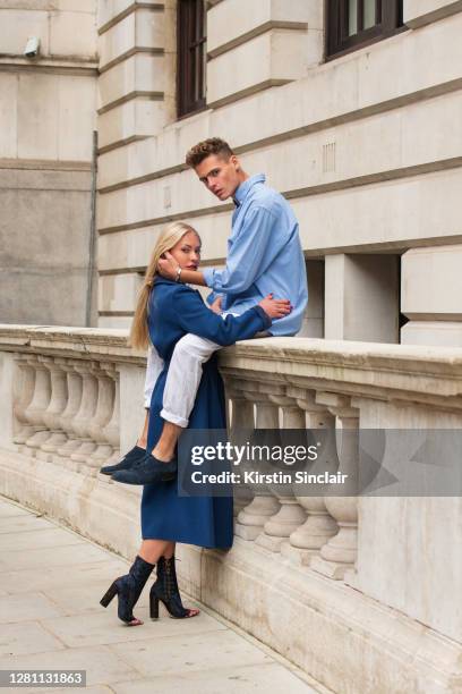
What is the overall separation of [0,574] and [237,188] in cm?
222

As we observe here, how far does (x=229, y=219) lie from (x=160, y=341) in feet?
33.7

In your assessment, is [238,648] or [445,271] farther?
[445,271]

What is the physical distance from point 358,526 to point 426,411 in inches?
28.1

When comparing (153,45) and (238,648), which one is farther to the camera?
(153,45)

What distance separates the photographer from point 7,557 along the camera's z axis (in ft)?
22.6

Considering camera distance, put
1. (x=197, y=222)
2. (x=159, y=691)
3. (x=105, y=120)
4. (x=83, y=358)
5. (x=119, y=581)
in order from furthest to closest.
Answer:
(x=105, y=120) → (x=197, y=222) → (x=83, y=358) → (x=119, y=581) → (x=159, y=691)

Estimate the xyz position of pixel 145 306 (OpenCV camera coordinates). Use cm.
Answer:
(-36, -17, 568)

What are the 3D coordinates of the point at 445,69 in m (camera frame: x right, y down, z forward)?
(1.76, -2.27, 11.01)

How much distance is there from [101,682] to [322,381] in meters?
1.30

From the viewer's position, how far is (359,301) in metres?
13.0

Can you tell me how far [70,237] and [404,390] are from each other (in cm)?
1702

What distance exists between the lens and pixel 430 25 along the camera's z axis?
36.9 feet

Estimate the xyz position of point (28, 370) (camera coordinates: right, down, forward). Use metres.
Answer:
(-1.31, 0.15, 8.72)

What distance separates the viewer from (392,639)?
13.7 ft

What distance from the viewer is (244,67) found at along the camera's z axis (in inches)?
589

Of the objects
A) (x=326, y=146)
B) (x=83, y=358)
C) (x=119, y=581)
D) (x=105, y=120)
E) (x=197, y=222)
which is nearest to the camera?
(x=119, y=581)

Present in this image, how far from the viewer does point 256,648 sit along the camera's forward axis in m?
5.10

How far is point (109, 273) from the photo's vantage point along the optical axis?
20.4 meters

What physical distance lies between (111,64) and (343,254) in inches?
325

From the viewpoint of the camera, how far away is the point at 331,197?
1305 cm

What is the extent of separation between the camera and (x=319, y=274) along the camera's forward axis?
14383 millimetres

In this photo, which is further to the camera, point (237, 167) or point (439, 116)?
point (439, 116)
